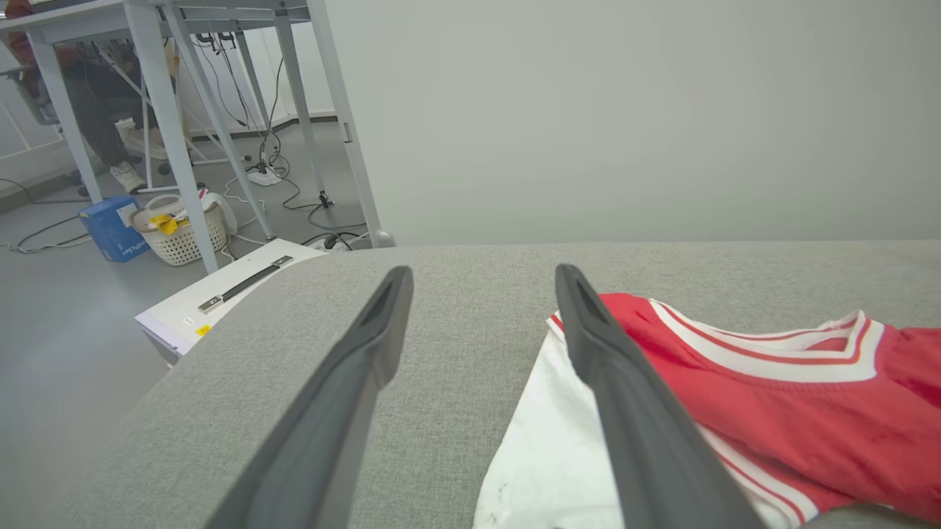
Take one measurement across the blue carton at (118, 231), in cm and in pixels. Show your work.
Physical size ~ 19.3 cm
Endpoints: (103, 199), (132, 258)
Size in the image = sqrt((132 - 103)**2 + (258 - 199)**2) = 66 px
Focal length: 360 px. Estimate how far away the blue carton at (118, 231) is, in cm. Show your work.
Depth = focal length * physical size / size in the image = 360 * 19.3 / 66 = 105.3 cm
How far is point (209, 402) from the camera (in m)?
0.24
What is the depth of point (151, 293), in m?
0.94
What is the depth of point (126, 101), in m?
1.51
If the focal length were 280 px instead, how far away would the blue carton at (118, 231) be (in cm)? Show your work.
Depth = focal length * physical size / size in the image = 280 * 19.3 / 66 = 81.9 cm
